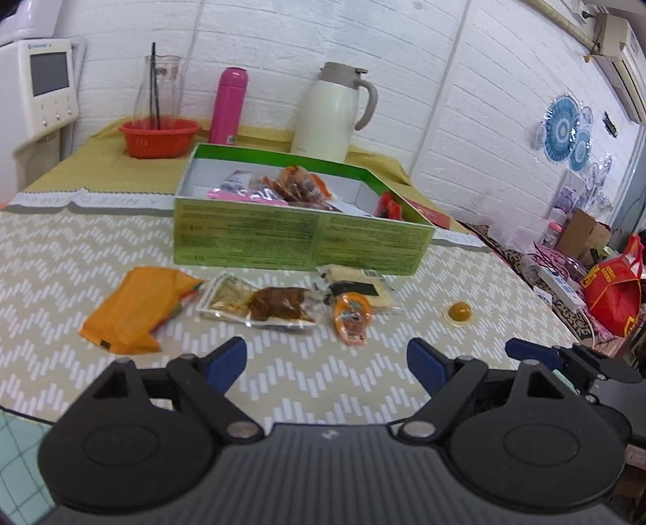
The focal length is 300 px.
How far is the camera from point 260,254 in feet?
0.953

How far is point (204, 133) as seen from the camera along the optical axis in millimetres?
633

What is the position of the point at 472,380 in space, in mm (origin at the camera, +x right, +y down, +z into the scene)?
(43, 34, 80)

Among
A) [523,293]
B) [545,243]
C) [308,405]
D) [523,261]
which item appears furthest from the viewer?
[545,243]

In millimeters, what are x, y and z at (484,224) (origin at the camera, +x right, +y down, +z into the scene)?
(613, -177, 1096)

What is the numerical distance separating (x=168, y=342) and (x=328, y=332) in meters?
0.132

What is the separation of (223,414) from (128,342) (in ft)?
0.508

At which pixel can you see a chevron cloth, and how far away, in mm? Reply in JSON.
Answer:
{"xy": [81, 250], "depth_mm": 232}

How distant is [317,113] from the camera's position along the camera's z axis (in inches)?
23.84

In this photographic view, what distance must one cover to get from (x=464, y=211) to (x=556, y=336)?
2.475ft

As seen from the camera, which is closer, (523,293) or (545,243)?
(523,293)

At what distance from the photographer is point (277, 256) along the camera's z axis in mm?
298

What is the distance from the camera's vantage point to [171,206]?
14.01 inches

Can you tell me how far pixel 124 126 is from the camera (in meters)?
0.457

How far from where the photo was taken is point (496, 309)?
368mm

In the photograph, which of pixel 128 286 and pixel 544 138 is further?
pixel 544 138

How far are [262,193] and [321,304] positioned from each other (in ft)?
0.413

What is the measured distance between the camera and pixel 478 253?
52.8cm
